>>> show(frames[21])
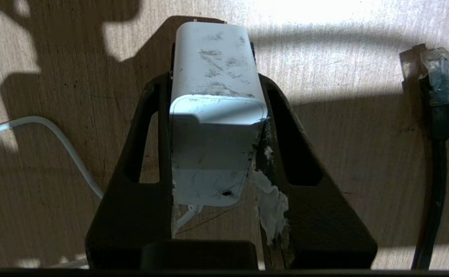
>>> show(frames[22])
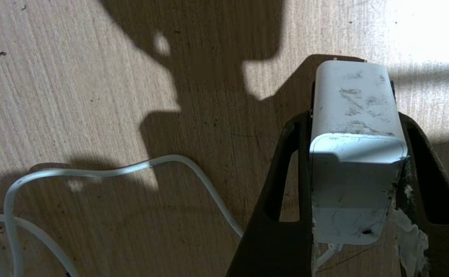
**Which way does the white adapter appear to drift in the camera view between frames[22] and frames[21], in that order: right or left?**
left

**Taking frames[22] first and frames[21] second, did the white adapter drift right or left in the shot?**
left

